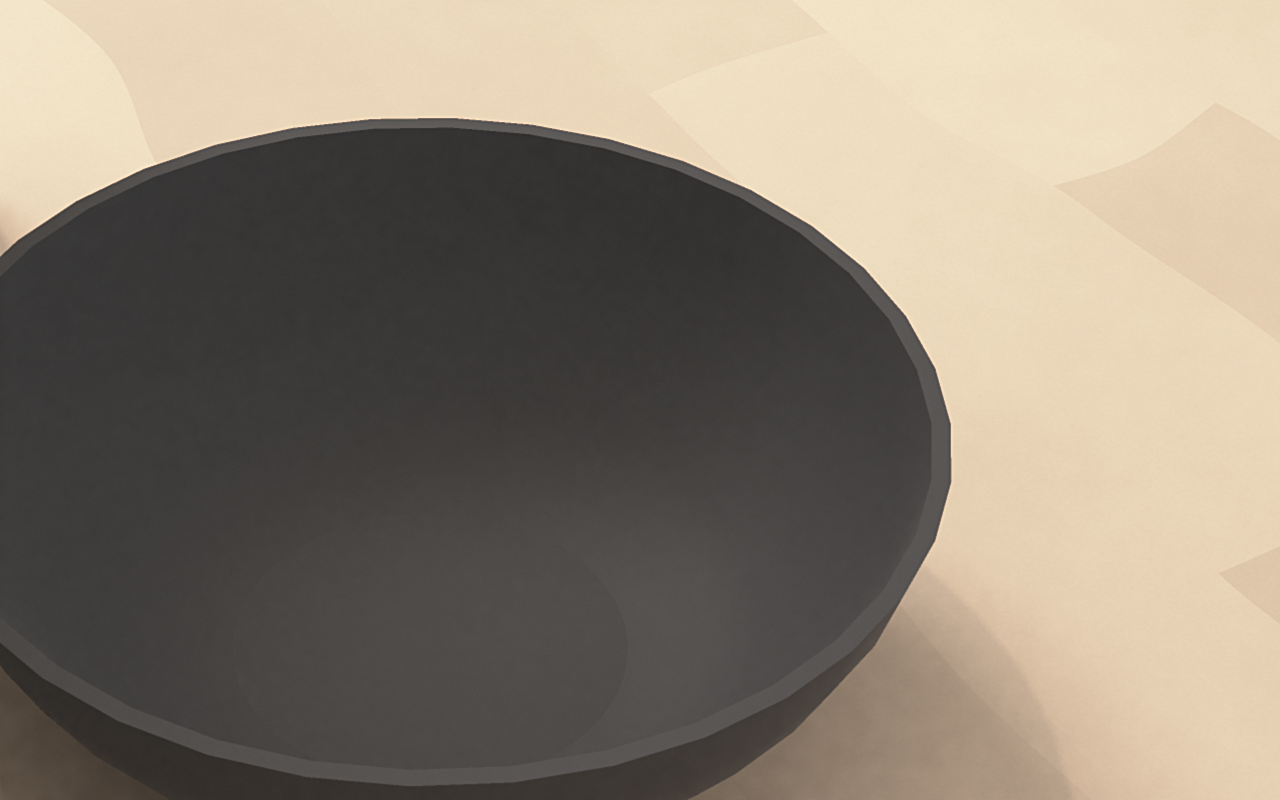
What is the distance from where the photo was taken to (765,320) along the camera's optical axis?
51.6 centimetres

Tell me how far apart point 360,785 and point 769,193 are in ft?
0.757

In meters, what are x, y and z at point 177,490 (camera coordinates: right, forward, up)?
(-0.077, 0.513, -0.015)

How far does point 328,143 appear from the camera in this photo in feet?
1.723

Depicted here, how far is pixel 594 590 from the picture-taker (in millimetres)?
511

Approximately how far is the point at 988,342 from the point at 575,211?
9.1cm

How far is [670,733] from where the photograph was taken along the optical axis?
41.7 centimetres

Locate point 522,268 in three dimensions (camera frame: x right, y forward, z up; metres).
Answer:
(-0.020, 0.535, 0.023)

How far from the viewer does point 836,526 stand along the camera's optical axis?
0.492m

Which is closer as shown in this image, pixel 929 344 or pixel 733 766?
pixel 733 766

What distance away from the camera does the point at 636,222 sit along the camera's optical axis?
0.528m

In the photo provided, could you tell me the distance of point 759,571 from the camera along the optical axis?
0.502 metres

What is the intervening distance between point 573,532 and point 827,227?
110 mm

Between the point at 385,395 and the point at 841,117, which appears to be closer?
the point at 385,395

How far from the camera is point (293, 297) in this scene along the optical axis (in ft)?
1.738

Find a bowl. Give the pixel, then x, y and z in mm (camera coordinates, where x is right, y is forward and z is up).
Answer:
[449, 467], at (-33, 531, -12)

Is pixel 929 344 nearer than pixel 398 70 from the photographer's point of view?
Yes

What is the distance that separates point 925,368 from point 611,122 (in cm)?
16.2
